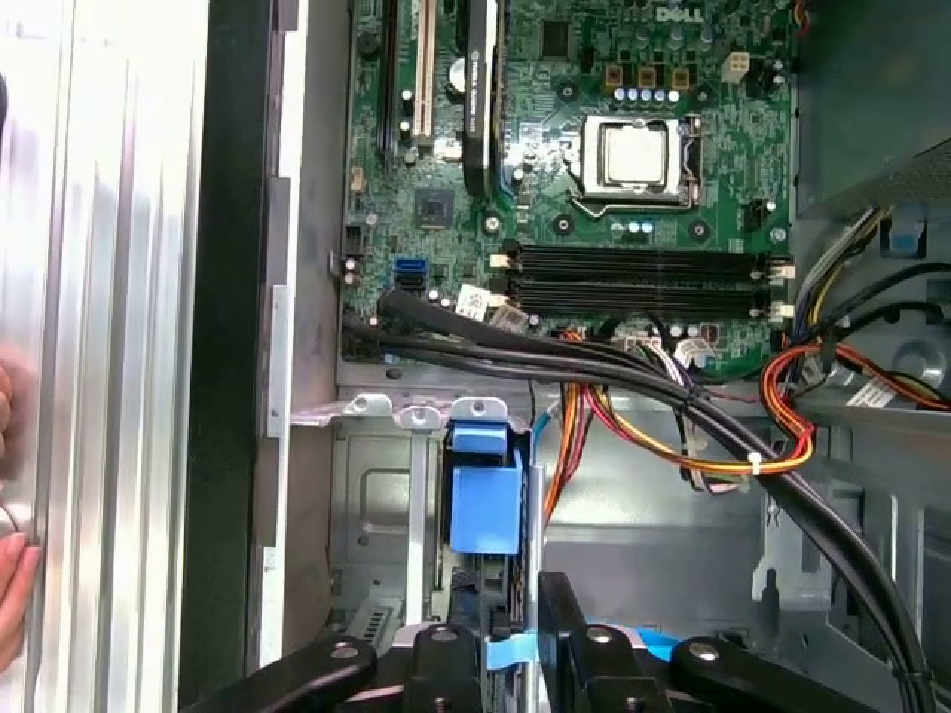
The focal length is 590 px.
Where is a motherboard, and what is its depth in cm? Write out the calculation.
Position in the image: (566, 162)
Opposite edges: (347, 180), (789, 188)
Apparent span = sqrt((789 - 347)**2 + (188 - 180)**2) = 442 px
Real span ~ 24.5 cm
Distance from the camera = focal length * real span / apparent span = 590 * 24.5 / 442 = 32.7 cm
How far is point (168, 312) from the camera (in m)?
0.342
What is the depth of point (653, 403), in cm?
33.6
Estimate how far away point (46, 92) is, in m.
0.343
